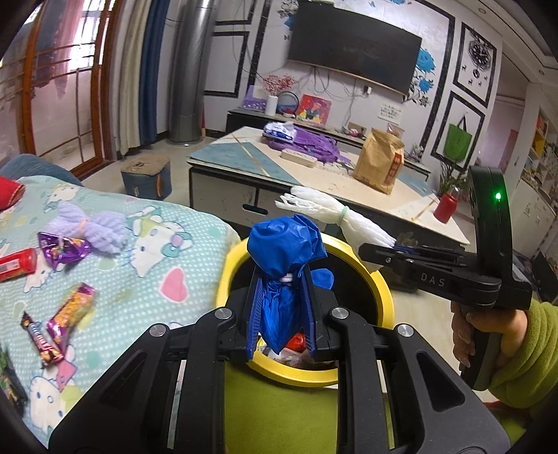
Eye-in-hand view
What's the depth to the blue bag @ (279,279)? Approximately 10.7 cm.
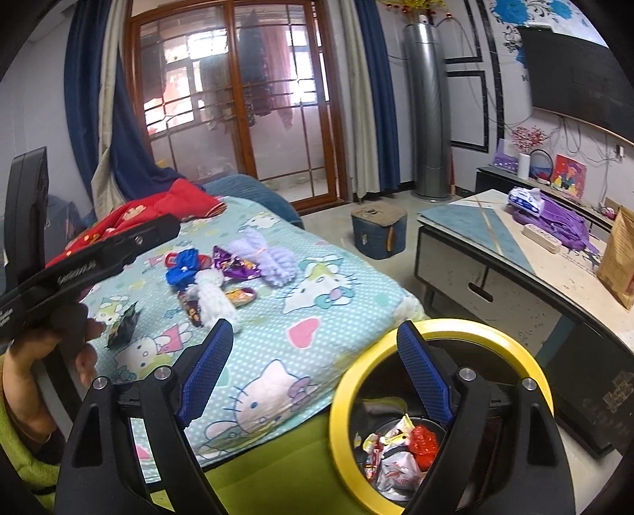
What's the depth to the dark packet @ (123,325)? Approximately 23.8 cm.
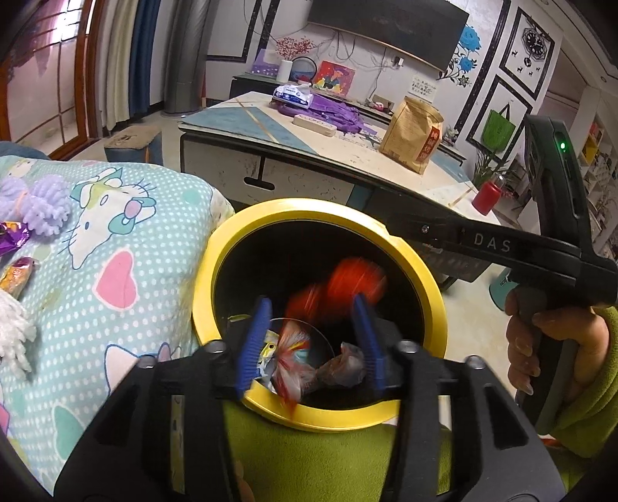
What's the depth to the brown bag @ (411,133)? Approximately 70.3 cm.
